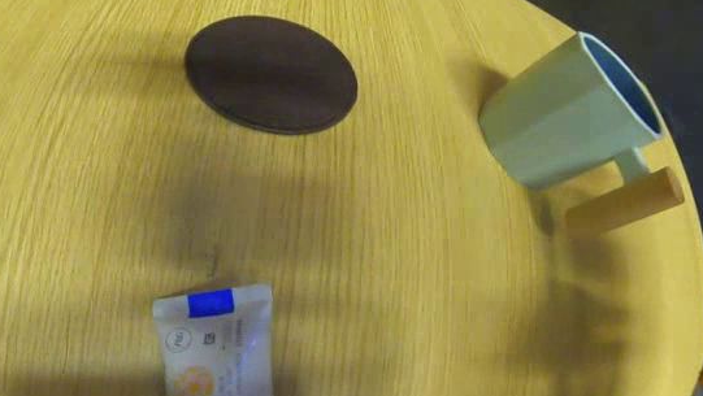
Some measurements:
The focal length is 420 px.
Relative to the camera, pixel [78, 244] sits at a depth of 5.2 in.
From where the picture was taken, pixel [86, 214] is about 5.5 in away.
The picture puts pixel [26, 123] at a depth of 5.6 in.
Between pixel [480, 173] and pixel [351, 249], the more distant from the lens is pixel [480, 173].
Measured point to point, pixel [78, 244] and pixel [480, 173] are 8.5 in apart.
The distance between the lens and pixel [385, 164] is 8.4 in.
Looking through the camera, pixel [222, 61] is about 7.5 in away.
